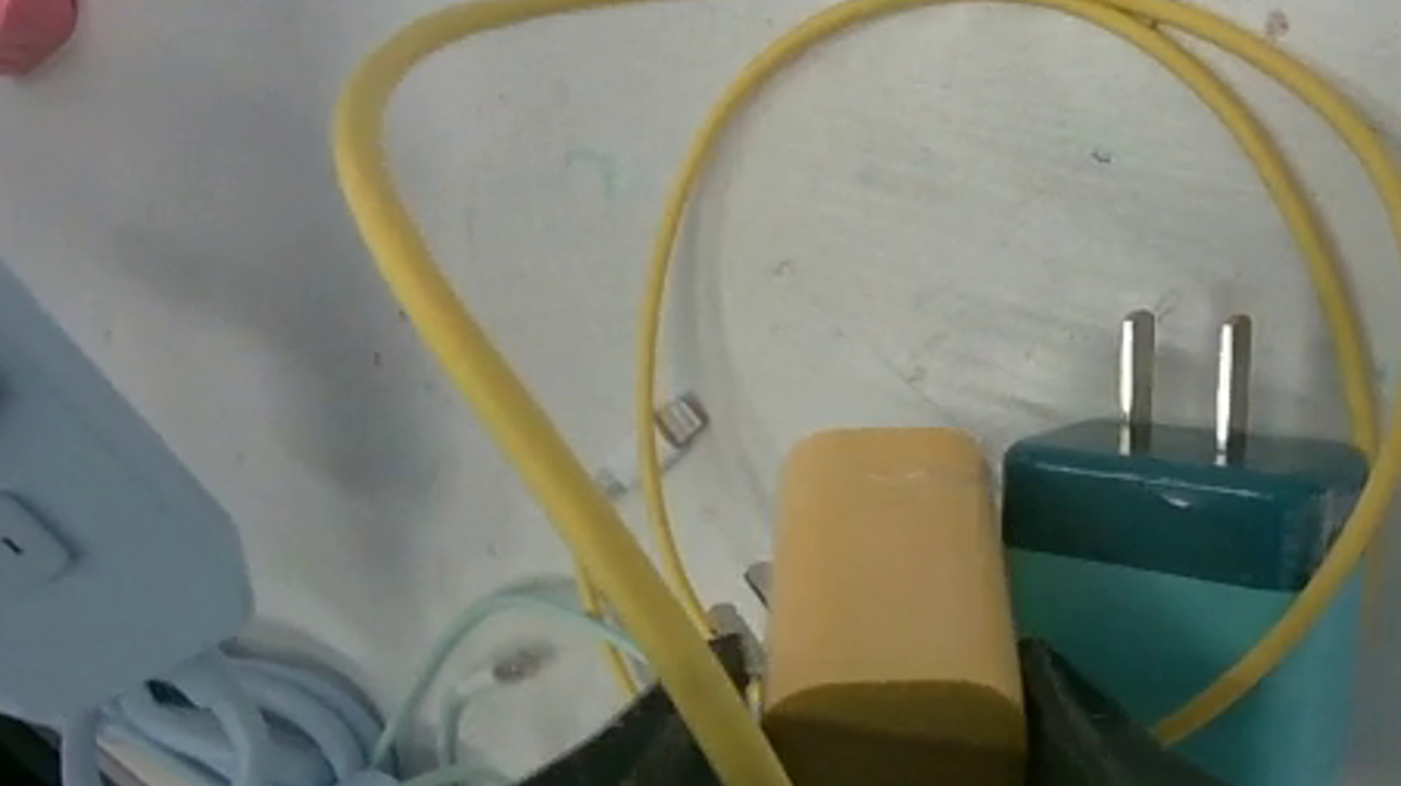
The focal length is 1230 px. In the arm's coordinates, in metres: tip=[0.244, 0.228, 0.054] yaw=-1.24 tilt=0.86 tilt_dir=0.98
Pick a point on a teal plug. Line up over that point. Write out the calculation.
Teal plug: pixel (1162, 541)
Where the gripper would land: (1046, 586)
Error right in the picture ≈ 0.029 m
Error up in the picture ≈ 0.017 m
Picture right, in the arm's axes = (cos(yaw), sin(yaw)) = (cos(-1.24), sin(-1.24)) = (0.325, -0.946)
Picture up, in the arm's axes = (-sin(yaw), cos(yaw)) = (0.946, 0.325)
Move = error right × picture right + error up × picture up = 0.029 × (0.325, -0.946) + 0.017 × (0.946, 0.325) = (0.026, -0.022) m
New position = tip + move = (0.244, 0.228) + (0.026, -0.022) = (0.270, 0.206) m
Distance to move = √(0.026² + (-0.022)²) = 0.034 m
Lined up to begin with (within 0.02 m)? 0.034 ≥ 0.02, so no
